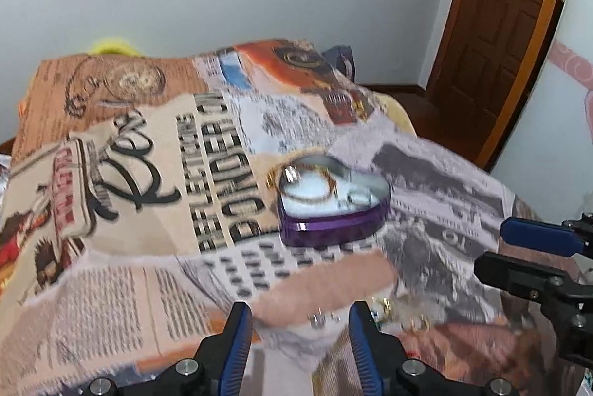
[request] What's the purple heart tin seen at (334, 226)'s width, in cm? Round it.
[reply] 10
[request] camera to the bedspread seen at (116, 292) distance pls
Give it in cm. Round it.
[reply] 17
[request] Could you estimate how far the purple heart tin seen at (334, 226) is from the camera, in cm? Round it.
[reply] 23
